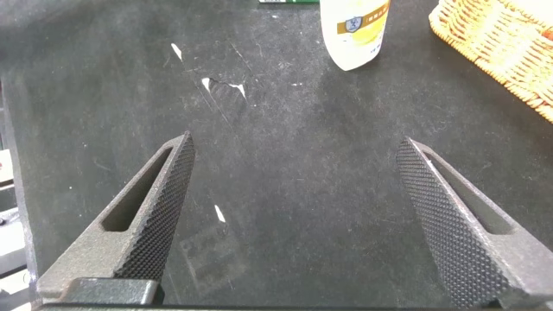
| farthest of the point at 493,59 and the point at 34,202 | the point at 34,202 |
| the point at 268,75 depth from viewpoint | 29.8 centimeters |
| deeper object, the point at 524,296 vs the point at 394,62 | the point at 394,62 |
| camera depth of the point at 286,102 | 28.2 centimeters |
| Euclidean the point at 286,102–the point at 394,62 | 11.2 centimeters |
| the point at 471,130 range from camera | 23.5 centimeters |
